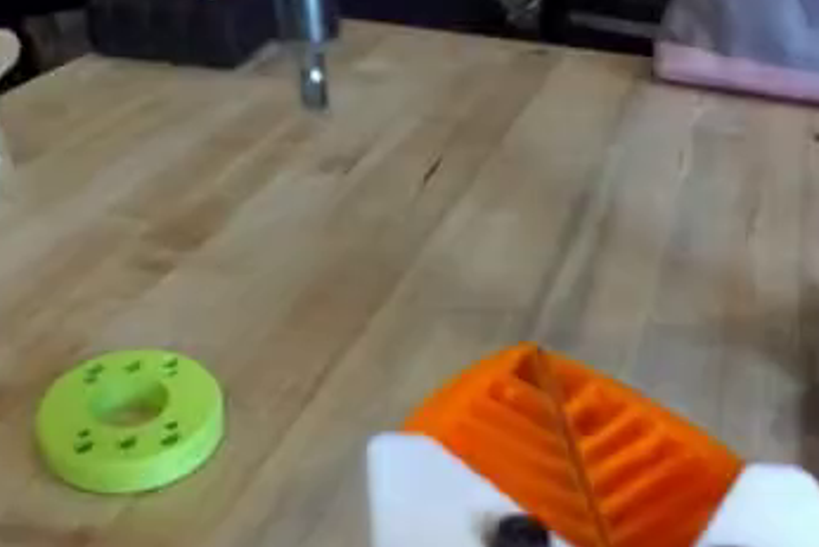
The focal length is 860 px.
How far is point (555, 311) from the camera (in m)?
0.511
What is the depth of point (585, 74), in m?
0.837
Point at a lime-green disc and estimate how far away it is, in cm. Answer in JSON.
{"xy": [131, 410], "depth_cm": 43.2}
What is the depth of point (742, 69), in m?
0.768
